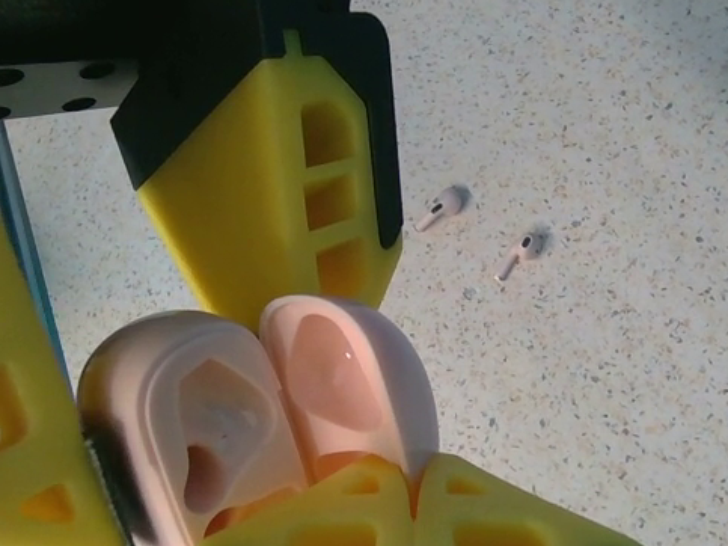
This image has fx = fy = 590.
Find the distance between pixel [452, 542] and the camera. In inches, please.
2.6 inches or so.
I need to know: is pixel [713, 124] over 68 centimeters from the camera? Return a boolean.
False
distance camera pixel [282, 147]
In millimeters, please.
Approximately 88 millimeters.
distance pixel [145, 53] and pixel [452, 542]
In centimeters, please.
The distance is about 9.8 centimeters.
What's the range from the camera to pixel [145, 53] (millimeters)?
Maybe 111 millimeters.
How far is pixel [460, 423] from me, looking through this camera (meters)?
Maybe 0.318 meters.
